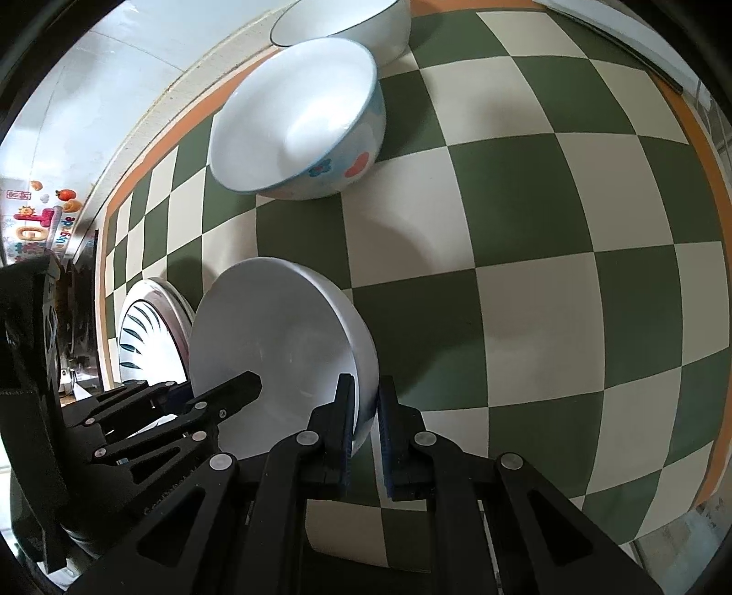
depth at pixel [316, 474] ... 0.07 metres
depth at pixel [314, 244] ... 0.19 metres
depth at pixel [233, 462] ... 0.06 metres
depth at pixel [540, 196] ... 0.13 metres
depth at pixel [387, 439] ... 0.08 metres
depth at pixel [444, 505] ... 0.05 metres
